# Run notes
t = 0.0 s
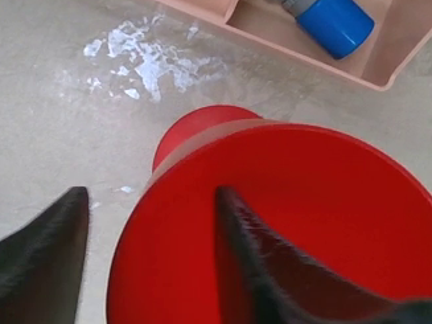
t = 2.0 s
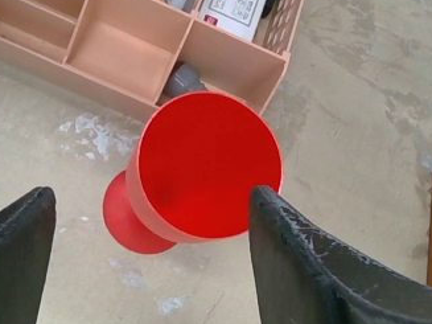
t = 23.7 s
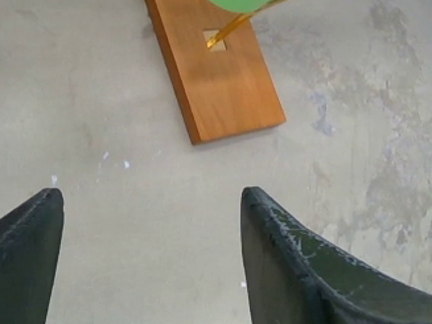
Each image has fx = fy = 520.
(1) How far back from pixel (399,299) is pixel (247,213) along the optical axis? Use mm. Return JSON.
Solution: {"value_mm": 62}
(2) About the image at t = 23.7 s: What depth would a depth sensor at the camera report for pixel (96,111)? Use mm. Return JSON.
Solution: {"value_mm": 480}
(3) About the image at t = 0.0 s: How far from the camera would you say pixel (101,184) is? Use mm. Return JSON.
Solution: {"value_mm": 282}
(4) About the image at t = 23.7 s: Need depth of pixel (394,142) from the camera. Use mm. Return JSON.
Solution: {"value_mm": 709}
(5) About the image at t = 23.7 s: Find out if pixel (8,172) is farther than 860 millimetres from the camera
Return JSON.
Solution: {"value": false}
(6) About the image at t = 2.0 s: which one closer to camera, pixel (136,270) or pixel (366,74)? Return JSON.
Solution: {"value": "pixel (136,270)"}
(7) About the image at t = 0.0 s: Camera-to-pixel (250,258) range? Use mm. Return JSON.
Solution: {"value_mm": 94}
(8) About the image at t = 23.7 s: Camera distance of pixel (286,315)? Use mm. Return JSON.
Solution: {"value_mm": 95}
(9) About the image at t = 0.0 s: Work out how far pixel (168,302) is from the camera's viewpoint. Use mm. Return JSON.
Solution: {"value_mm": 125}
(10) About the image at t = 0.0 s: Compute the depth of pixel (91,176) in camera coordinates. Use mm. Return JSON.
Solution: {"value_mm": 281}
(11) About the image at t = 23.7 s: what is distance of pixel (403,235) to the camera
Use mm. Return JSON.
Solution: {"value_mm": 670}
